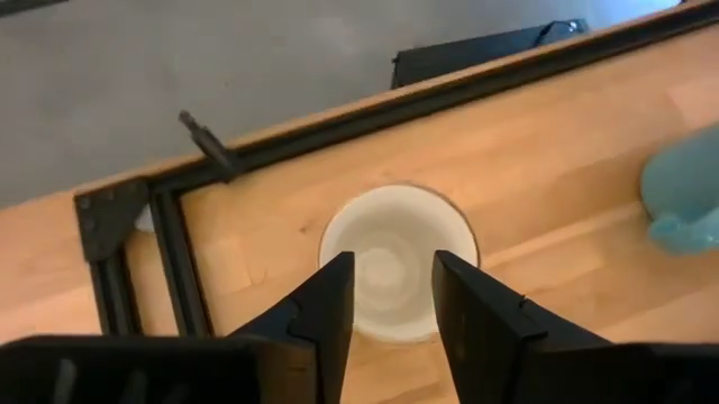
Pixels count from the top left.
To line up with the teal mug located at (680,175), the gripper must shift right.
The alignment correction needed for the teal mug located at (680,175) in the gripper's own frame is 258 millimetres right and 24 millimetres down.
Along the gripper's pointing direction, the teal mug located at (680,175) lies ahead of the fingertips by 200 millimetres.
